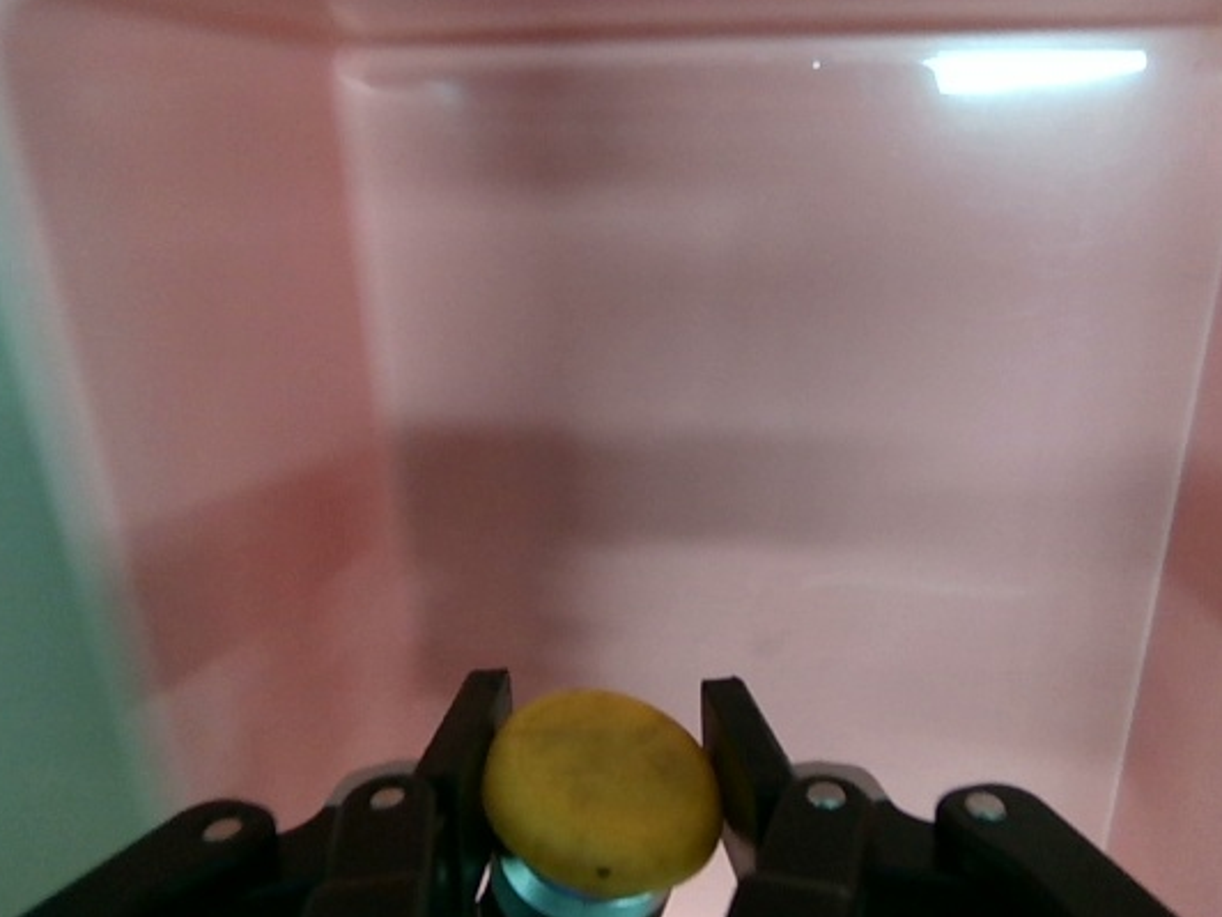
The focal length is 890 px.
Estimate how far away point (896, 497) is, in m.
0.241
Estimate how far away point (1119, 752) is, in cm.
25.3
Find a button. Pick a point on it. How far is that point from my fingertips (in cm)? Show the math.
Where the fingertips would meet: at (611, 715), depth ≈ 16.4 cm
Button: at (600, 787), depth ≈ 13.0 cm
Ahead = object depth - fingertip depth = 13.0 - 16.4 = -3.4 cm
Right of the fingertips ≈ 0.1 cm
Down from the fingertips ≈ -0.2 cm
Straight-line distance = √(ahead² + right² + down²) = √((-3.4)² + 0.1² + (-0.2)²) = 3.4 cm
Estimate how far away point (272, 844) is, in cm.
10.8
